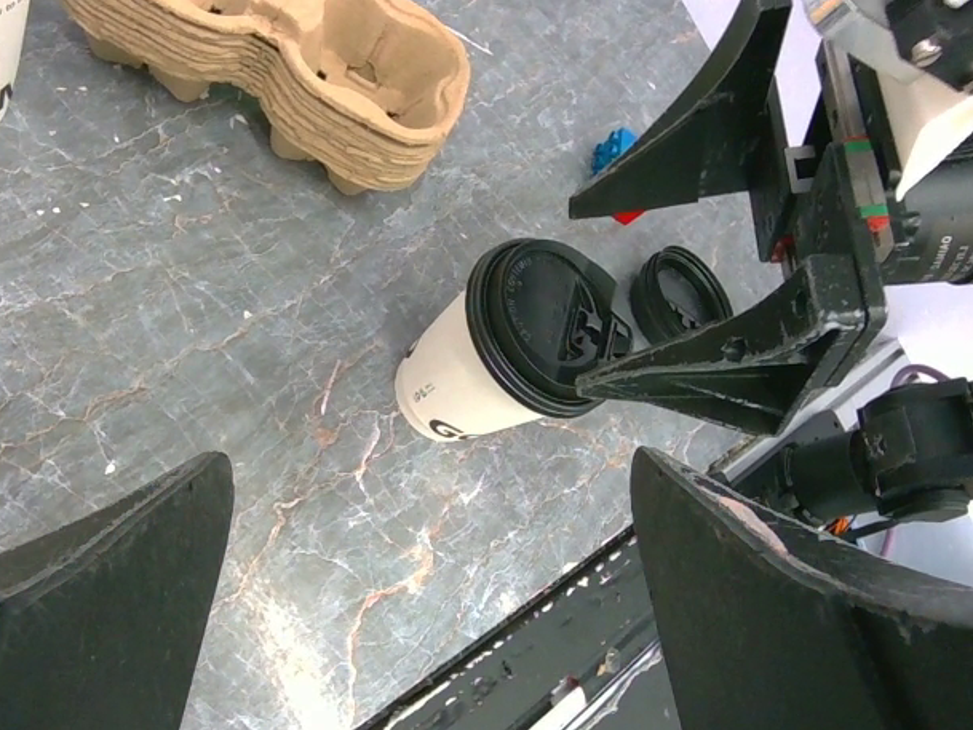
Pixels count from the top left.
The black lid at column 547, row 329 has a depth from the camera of 31.6 centimetres.
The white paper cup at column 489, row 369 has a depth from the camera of 30.6 centimetres.
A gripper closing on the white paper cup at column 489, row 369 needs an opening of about 8.1 centimetres.
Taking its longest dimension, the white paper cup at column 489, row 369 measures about 11.7 centimetres.
